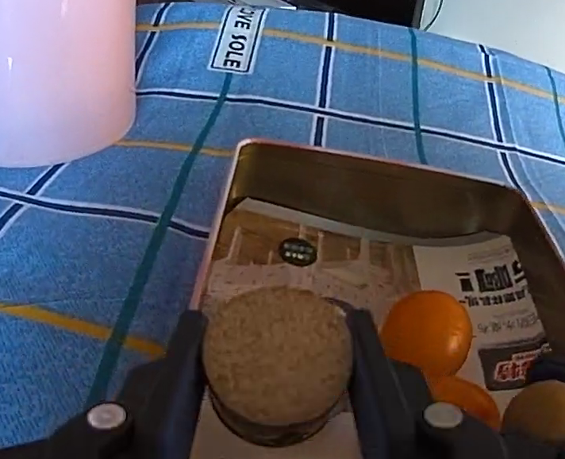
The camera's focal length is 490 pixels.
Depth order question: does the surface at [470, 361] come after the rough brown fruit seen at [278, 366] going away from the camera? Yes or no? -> Yes
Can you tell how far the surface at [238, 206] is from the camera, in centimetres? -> Roughly 24.4 centimetres
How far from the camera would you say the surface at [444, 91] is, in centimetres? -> Roughly 39.3 centimetres
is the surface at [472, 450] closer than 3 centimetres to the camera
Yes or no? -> No
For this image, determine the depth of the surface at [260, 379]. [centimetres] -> Roughly 10.0 centimetres
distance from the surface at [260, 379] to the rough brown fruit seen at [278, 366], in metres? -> Roughly 0.005 metres
